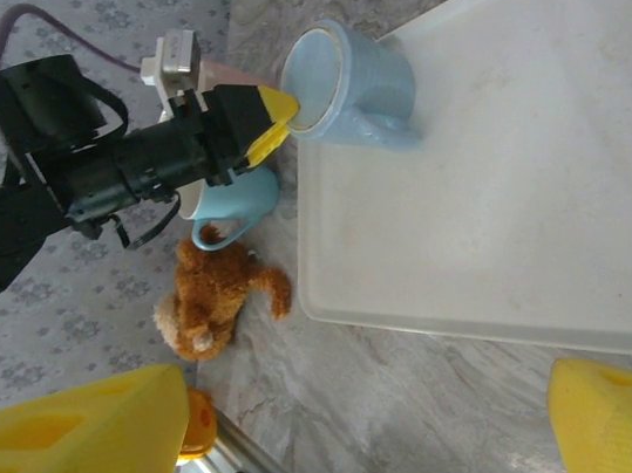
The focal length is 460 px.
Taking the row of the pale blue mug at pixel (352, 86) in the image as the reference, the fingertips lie below it.
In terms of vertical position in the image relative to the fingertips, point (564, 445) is further down.
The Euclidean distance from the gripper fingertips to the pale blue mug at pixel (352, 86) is 29.7 centimetres.
